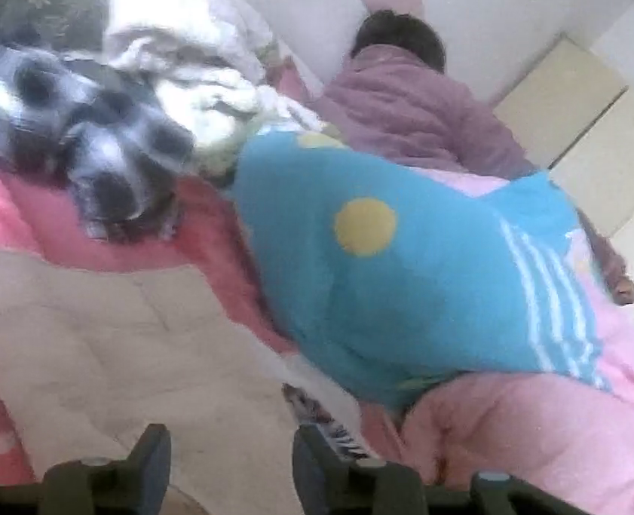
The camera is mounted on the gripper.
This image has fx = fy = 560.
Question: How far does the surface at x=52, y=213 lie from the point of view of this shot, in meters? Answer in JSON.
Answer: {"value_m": 0.365}

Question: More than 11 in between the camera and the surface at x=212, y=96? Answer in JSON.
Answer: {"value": true}

